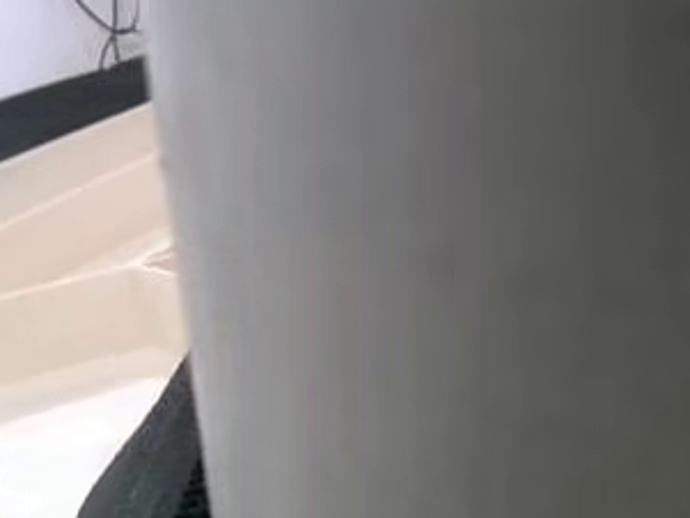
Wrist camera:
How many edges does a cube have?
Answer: A cube has 12 edges.
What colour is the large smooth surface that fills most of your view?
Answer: Grey
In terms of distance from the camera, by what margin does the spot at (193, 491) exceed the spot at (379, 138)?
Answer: 2.2 centimetres
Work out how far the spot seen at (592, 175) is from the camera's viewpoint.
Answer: 4.4 centimetres
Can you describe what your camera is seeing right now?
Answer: A blurry, smooth surface very close to the camera blocks most of the view. Along the left side there is a pale, cream-coloured area with a dark band above it and a dark shape below. A few thin dark wires or lines show near the top left.
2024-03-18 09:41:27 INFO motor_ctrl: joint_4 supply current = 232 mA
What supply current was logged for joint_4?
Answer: The logged supply current for joint_4 was 232 mA.
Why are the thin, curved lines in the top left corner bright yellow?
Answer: They aren't yellow; they're dark.
